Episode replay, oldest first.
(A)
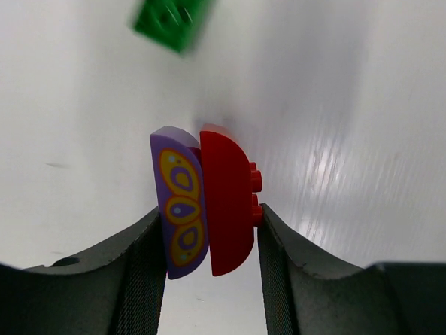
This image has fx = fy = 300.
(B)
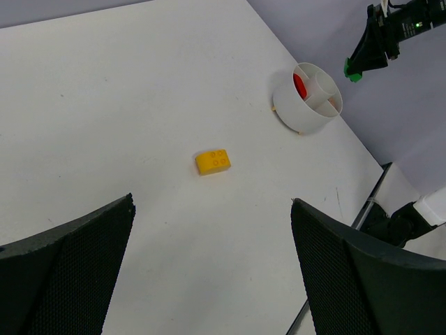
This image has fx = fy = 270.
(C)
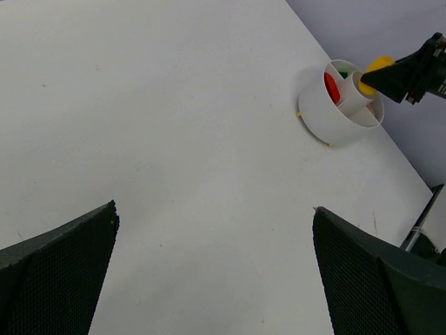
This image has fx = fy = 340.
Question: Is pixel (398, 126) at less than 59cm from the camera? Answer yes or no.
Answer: no

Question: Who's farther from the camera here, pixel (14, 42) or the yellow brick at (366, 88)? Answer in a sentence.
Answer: Of pixel (14, 42) and the yellow brick at (366, 88), the more remote from the camera is the yellow brick at (366, 88).

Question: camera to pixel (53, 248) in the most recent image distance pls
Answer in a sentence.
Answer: Relative to the camera, pixel (53, 248) in the most recent image sits at a depth of 9.6cm.

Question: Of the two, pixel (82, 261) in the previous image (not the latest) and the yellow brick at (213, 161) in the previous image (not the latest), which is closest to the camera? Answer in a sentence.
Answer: When pixel (82, 261) in the previous image (not the latest) and the yellow brick at (213, 161) in the previous image (not the latest) are compared by distance to the camera, the closer is pixel (82, 261) in the previous image (not the latest).

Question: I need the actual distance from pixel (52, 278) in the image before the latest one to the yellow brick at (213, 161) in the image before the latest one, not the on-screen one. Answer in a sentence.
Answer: Between pixel (52, 278) in the image before the latest one and the yellow brick at (213, 161) in the image before the latest one, the distance is 41.1cm.

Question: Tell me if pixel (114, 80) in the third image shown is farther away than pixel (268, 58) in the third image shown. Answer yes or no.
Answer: no

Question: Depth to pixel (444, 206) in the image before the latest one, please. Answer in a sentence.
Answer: Measured from the camera, pixel (444, 206) in the image before the latest one is 49.3cm away.

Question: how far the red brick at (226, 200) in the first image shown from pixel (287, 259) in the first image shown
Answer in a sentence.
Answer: The Euclidean distance from the red brick at (226, 200) in the first image shown to pixel (287, 259) in the first image shown measures 4.6cm.

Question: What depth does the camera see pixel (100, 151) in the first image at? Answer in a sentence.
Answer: The distance between the lens and pixel (100, 151) in the first image is 20.7cm.

